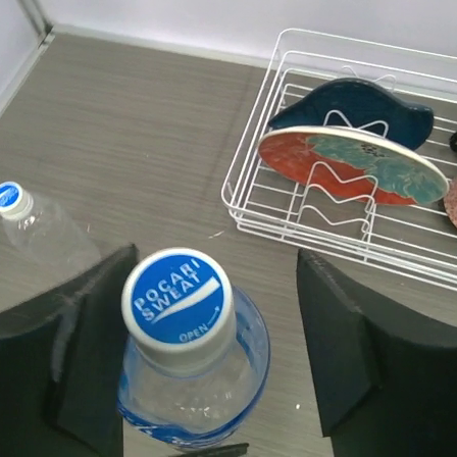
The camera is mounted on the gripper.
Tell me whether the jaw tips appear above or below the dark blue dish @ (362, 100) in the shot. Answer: Below.
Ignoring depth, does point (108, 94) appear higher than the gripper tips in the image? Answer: Yes.
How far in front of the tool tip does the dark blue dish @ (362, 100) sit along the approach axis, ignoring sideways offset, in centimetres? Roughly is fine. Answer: 34 centimetres.
